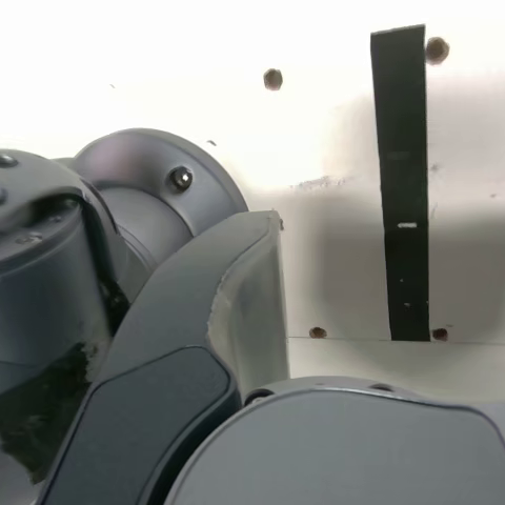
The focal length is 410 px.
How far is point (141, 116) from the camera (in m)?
0.20
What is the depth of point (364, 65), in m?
0.16
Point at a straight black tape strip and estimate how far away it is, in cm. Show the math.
Position in the image: (402, 189)
Edge pixels: (397, 28), (408, 340)
Span in the image = √((408 - 397)² + (340 - 28)²) = 312 px
Actual span ≈ 14.9 cm
Distance = focal length · actual span / span in the image = 410 · 14.9 / 312 = 19.6 cm
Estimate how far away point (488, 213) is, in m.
0.18
